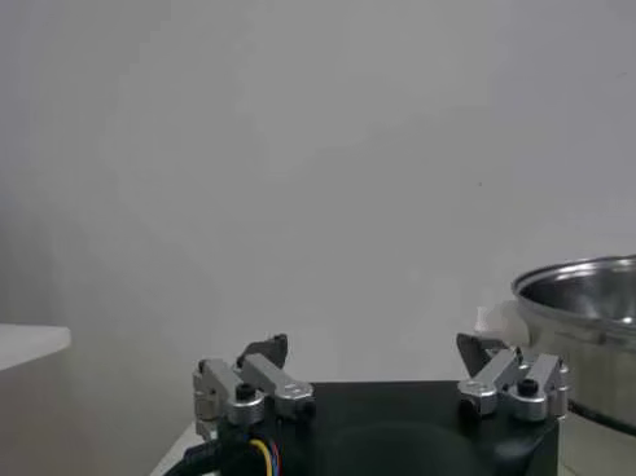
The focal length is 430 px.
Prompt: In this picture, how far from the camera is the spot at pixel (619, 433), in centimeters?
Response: Looks like 25.6 centimeters.

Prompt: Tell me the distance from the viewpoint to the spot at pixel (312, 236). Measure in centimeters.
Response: Its depth is about 67.6 centimeters.

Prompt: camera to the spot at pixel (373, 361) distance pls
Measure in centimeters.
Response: 68.4 centimeters.

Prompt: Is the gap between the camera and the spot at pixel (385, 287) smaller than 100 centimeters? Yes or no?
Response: yes

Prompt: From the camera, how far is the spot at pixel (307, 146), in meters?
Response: Approximately 0.664 meters.

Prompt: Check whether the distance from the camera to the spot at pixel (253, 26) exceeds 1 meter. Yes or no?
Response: no

